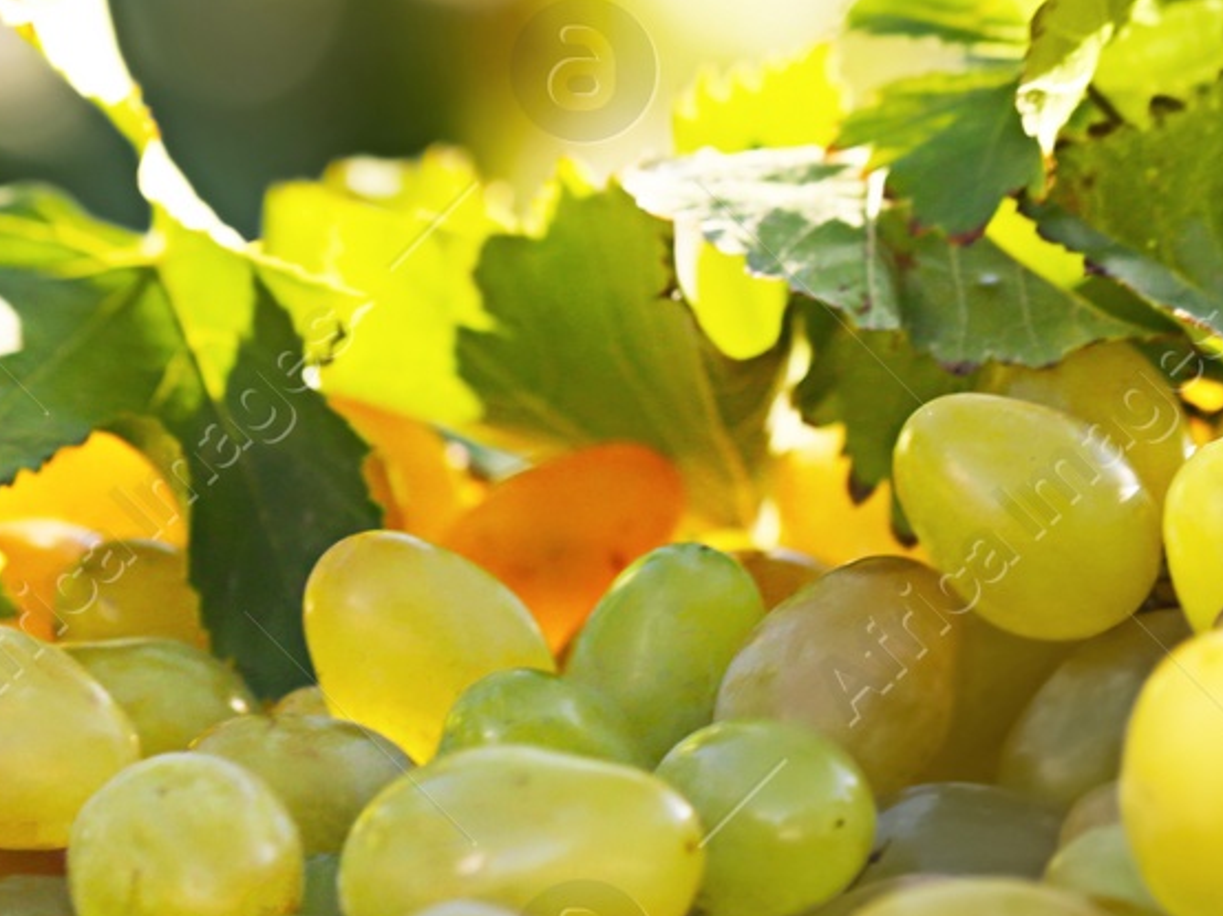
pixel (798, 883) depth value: 32.0 centimeters
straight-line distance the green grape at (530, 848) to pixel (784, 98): 12.8 centimeters
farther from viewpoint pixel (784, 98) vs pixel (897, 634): pixel (784, 98)
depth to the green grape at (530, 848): 31.0 centimeters
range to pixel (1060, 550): 33.5 centimeters
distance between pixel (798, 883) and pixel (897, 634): 3.0 centimeters
